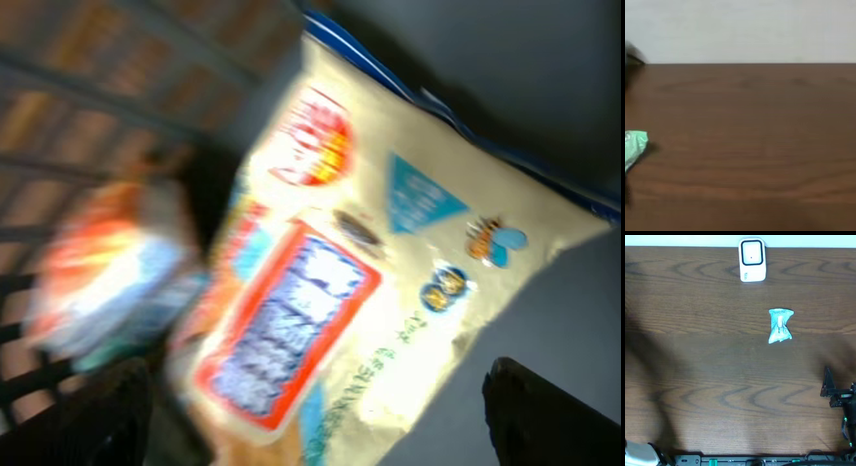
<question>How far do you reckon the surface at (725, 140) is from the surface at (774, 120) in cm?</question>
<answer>8.1 cm</answer>
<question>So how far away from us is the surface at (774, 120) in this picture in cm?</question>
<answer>45.0 cm</answer>
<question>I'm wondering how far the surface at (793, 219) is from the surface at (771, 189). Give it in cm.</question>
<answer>4.3 cm</answer>
